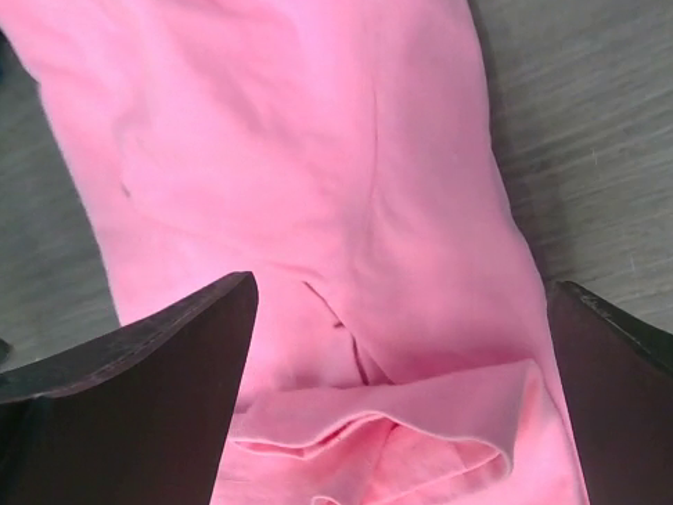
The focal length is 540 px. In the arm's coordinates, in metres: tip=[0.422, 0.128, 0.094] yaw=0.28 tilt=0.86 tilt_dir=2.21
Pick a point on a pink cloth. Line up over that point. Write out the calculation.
Pink cloth: pixel (258, 68)
Spot straight below the gripper: (462, 264)
Error right in the image ≈ -0.081 m
Error up in the image ≈ 0.076 m
Image right, in the arm's axes = (cos(yaw), sin(yaw)) = (cos(0.28), sin(0.28)) = (0.961, 0.276)
Image up, in the arm's axes = (-sin(yaw), cos(yaw)) = (-0.276, 0.961)
Move = error right × image right + error up × image up = -0.081 × (0.961, 0.276) + 0.076 × (-0.276, 0.961) = (-0.099, 0.051) m
New position = tip + move = (0.422, 0.128) + (-0.099, 0.051) = (0.323, 0.179) m
Length of the move = √((-0.099)² + 0.051²) = 0.111 m
Lined up already (within 0.02 m)? 0.111 ≥ 0.02, so no
